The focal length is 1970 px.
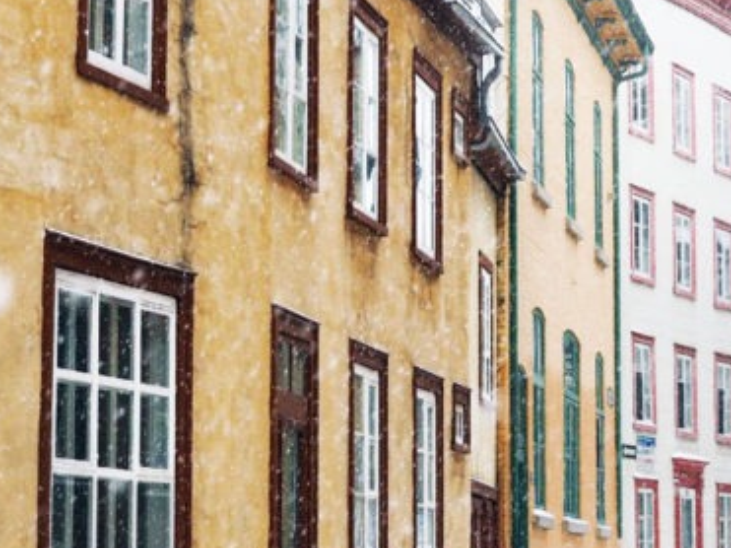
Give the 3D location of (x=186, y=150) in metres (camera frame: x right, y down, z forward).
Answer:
(-1.10, -0.75, 12.12)

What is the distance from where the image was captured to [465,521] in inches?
767

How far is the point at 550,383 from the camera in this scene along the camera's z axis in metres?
24.8

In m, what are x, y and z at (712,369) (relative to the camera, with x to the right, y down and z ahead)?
(7.06, 1.95, 39.90)

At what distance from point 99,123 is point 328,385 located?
4.68 m

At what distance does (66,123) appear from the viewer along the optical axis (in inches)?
416

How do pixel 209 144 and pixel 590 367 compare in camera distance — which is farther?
pixel 590 367

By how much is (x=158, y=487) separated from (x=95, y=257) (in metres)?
1.67

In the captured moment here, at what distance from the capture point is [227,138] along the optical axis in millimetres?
12857

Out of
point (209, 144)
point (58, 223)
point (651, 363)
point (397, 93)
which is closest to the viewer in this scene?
point (58, 223)

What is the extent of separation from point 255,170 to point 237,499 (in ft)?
7.34

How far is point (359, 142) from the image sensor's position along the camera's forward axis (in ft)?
53.8

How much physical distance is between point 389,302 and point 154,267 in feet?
18.4

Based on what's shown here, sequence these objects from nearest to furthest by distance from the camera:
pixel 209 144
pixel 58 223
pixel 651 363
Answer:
1. pixel 58 223
2. pixel 209 144
3. pixel 651 363

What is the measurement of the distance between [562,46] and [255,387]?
1381cm

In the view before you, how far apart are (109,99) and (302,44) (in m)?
4.00

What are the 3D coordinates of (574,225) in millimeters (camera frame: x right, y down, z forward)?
(2827, -653, 26587)

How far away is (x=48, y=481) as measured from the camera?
10201 mm

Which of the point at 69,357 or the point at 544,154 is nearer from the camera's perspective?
the point at 69,357

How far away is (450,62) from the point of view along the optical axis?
19891mm

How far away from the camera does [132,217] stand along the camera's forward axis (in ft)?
37.3

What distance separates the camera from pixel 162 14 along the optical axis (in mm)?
11836

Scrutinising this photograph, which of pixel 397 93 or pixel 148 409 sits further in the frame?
pixel 397 93
